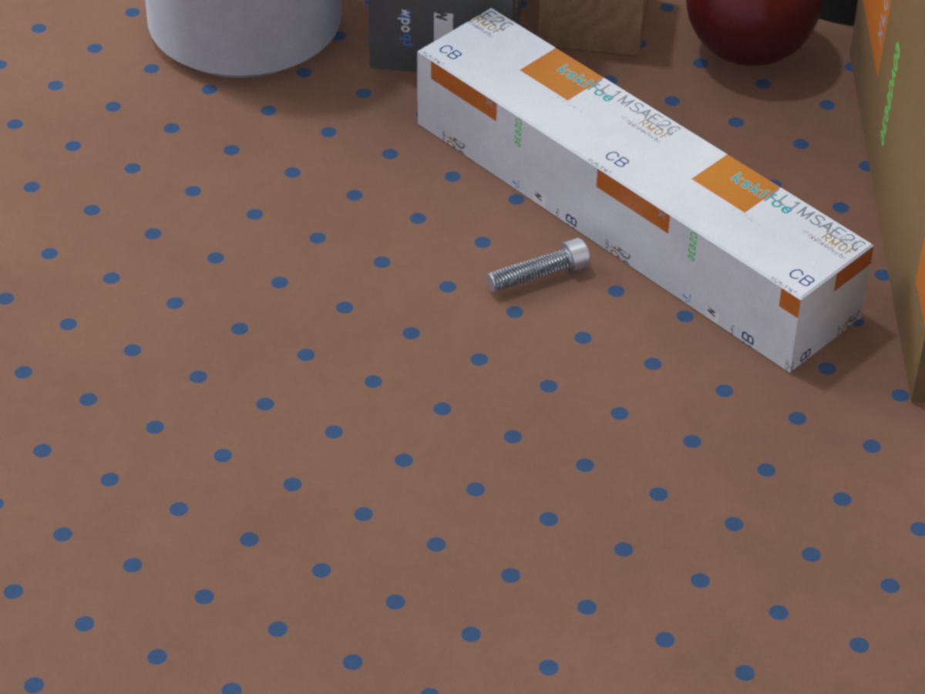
depth at the spot at (853, 234) (cm)	87.4
the bolt at (542, 266) z distance from camera (cm)	90.4
lens-to-box at (644, 188) distance (cm)	89.1
